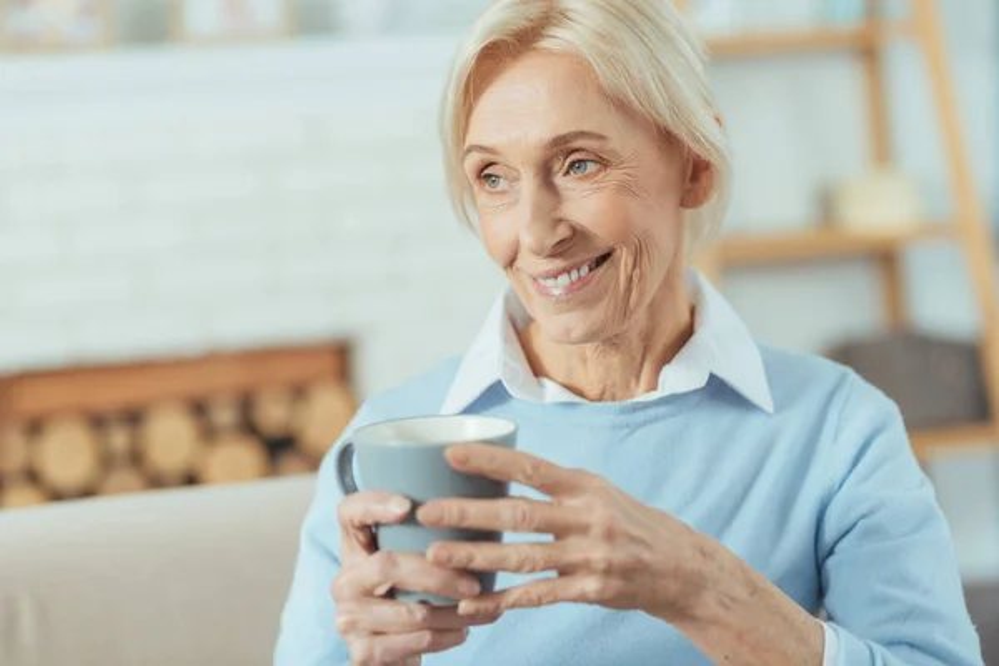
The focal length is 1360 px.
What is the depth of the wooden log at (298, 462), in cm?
340.6
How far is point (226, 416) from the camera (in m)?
3.316
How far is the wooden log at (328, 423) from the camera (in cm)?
332.6
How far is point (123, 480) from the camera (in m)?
3.266
